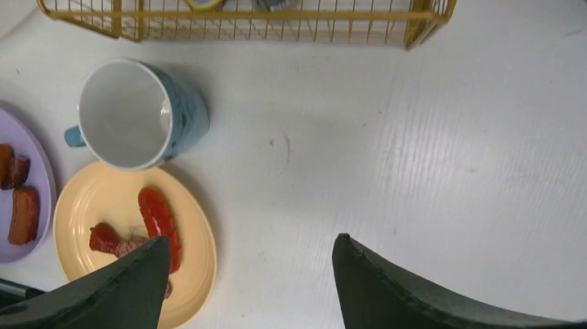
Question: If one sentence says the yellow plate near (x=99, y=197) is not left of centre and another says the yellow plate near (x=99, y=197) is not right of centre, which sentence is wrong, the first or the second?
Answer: the first

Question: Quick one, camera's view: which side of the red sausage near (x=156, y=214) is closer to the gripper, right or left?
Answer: right

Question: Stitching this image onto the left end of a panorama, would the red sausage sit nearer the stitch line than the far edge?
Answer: no

